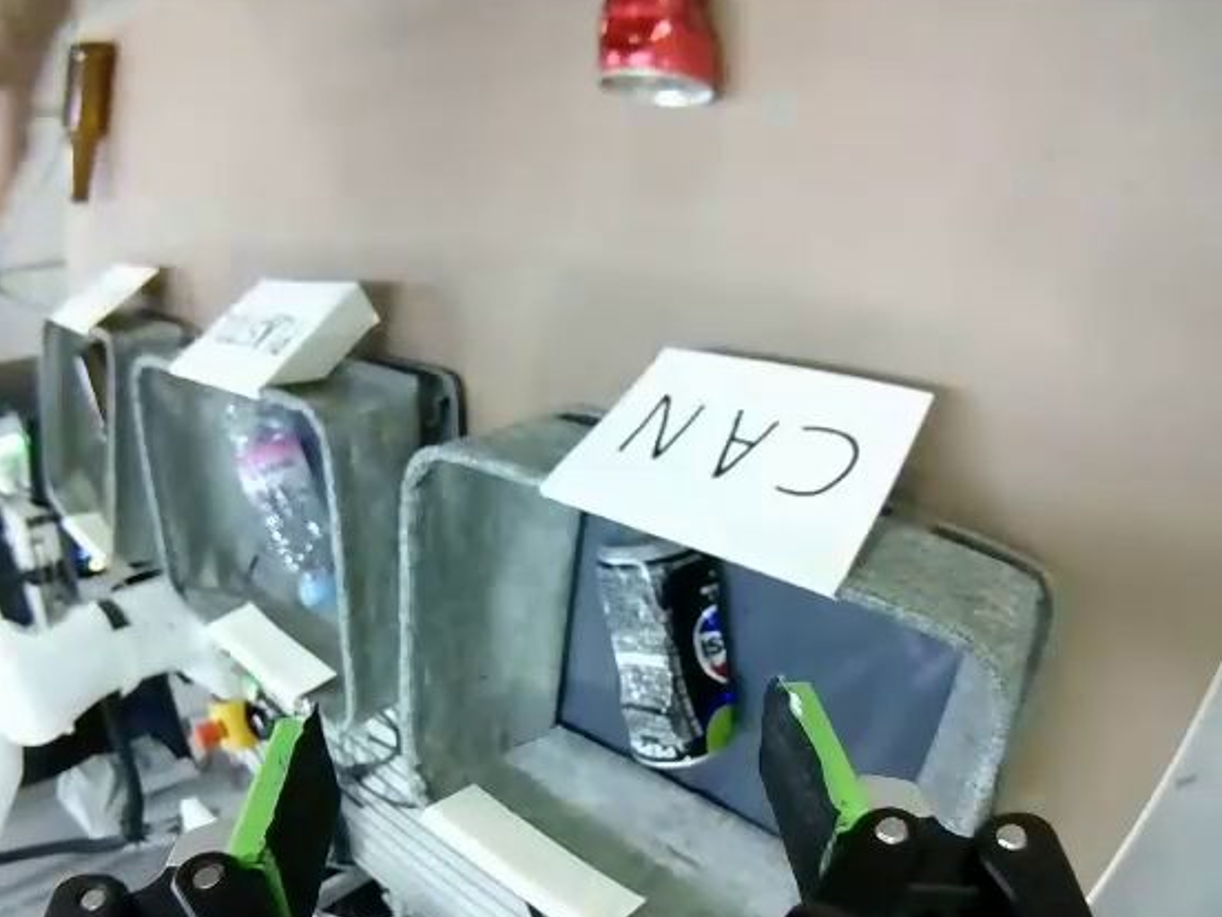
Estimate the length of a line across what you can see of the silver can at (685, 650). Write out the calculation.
Actual size ≈ 5.4 cm
Endpoints: (615, 658), (725, 646)
Size in pixels = √((725 - 615)² + (658 - 646)²) = 111 px
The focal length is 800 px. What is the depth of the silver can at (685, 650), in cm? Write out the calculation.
Distance = focal length · actual size / size in pixels = 800 · 5.4 / 111 = 38.9 cm
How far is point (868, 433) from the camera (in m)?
0.270
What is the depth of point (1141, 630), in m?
0.255
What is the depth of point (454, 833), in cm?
42.2
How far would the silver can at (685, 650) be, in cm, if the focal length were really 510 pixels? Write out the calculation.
Distance = focal length · actual size / size in pixels = 510 · 5.4 / 111 = 24.8 cm
